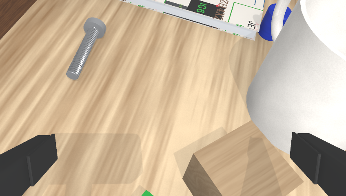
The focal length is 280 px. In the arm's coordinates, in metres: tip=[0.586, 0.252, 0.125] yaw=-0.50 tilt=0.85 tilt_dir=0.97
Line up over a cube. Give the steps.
Cube: at (240, 167)
Where the gripper would land if it went straight down: (161, 189)
Offset right in the picture ≈ 0.040 m
Offset up in the picture ≈ 0.000 m
Picture right, in the arm's axes = (cos(yaw), sin(yaw)) = (cos(-0.50), sin(-0.50)) = (0.878, -0.479)
Picture up, in the arm's axes = (-sin(yaw), cos(yaw)) = (0.479, 0.878)
Move = offset right × picture right + offset up × picture up = 0.040 × (0.878, -0.479) + 0.000 × (0.479, 0.878) = (0.035, -0.019) m
New position = tip + move = (0.586, 0.252) + (0.035, -0.019) = (0.621, 0.233) m
Length of the move = √(0.035² + (-0.019)²) = 0.040 m
Already lined up (within 0.02 m)? 0.040 ≥ 0.02, so no
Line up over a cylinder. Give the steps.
Cylinder: at (267, 22)
Where the gripper would land if it went straight down: (161, 189)
Offset right in the picture ≈ 0.098 m
Offset up in the picture ≈ 0.156 m
Picture right, in the arm's axes = (cos(yaw), sin(yaw)) = (cos(-0.50), sin(-0.50)) = (0.878, -0.479)
Picture up, in the arm's axes = (-sin(yaw), cos(yaw)) = (0.479, 0.878)
Move = offset right × picture right + offset up × picture up = 0.098 × (0.878, -0.479) + 0.156 × (0.479, 0.878) = (0.161, 0.090) m
New position = tip + move = (0.586, 0.252) + (0.161, 0.090) = (0.747, 0.342) m
Length of the move = √(0.161² + 0.090²) = 0.184 m
Already lined up (within 0.02 m)? 0.184 ≥ 0.02, so no
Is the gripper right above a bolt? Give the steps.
Bolt: at (81, 55)
Where the gripper would land if it went straight down: (161, 189)
Offset right in the picture ≈ -0.069 m
Offset up in the picture ≈ 0.103 m
Picture right, in the arm's axes = (cos(yaw), sin(yaw)) = (cos(-0.50), sin(-0.50)) = (0.878, -0.479)
Picture up, in the arm's axes = (-sin(yaw), cos(yaw)) = (0.479, 0.878)
Move = offset right × picture right + offset up × picture up = -0.069 × (0.878, -0.479) + 0.103 × (0.479, 0.878) = (-0.011, 0.123) m
New position = tip + move = (0.586, 0.252) + (-0.011, 0.123) = (0.575, 0.375) m
Length of the move = √((-0.011)² + 0.123²) = 0.123 m
Lined up (within 0.02 m)? 0.123 ≥ 0.02, so no
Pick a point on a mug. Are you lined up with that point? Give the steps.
Mug: at (303, 75)
Where the gripper would land if it went straight down: (161, 189)
Offset right in the picture ≈ 0.077 m
Offset up in the picture ≈ 0.048 m
Picture right, in the arm's axes = (cos(yaw), sin(yaw)) = (cos(-0.50), sin(-0.50)) = (0.878, -0.479)
Picture up, in the arm's axes = (-sin(yaw), cos(yaw)) = (0.479, 0.878)
Move = offset right × picture right + offset up × picture up = 0.077 × (0.878, -0.479) + 0.048 × (0.479, 0.878) = (0.091, 0.005) m
New position = tip + move = (0.586, 0.252) + (0.091, 0.005) = (0.677, 0.257) m
Length of the move = √(0.091² + 0.005²) = 0.091 m
Lined up (within 0.02 m)? 0.091 ≥ 0.02, so no
